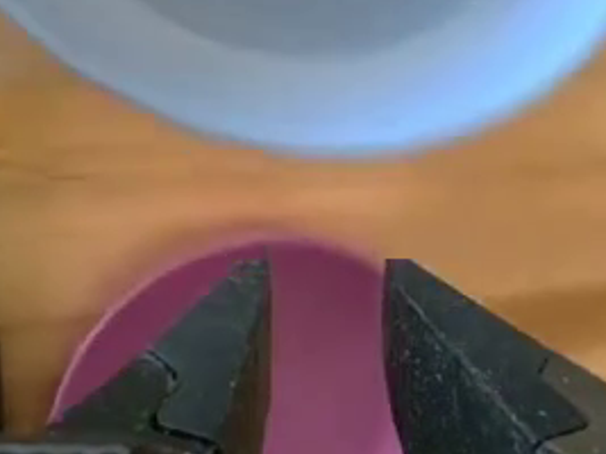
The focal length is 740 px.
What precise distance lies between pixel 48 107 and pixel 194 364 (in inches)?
10.57

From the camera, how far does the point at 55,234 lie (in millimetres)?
324

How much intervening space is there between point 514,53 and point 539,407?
0.451ft

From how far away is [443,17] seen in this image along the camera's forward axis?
7.58 inches

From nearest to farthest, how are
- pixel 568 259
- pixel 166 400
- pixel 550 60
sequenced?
pixel 166 400 < pixel 550 60 < pixel 568 259

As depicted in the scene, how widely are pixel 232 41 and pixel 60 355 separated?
0.21 metres

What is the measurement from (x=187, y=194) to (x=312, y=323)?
0.09 metres

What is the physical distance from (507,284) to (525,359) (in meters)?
0.34

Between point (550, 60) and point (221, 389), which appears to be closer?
point (221, 389)

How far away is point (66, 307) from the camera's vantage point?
33.1cm

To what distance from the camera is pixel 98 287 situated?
0.33 metres

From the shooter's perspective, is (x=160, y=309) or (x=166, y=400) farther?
(x=160, y=309)

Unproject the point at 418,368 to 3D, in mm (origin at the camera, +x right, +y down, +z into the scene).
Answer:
(13, 16, 86)

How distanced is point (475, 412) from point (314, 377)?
12.22 inches

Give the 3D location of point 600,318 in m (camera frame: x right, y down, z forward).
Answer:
(0.170, 0.052, 0.435)

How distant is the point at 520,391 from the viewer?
2.72 inches

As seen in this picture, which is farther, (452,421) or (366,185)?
(366,185)

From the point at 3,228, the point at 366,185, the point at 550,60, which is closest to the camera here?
the point at 550,60

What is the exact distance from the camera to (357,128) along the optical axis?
0.18 metres

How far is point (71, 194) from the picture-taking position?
1.058 feet

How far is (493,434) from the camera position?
6.8 cm

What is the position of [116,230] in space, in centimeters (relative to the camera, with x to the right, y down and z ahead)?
(-8.5, 0.1, 33.2)

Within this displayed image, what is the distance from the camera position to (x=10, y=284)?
1.054 feet
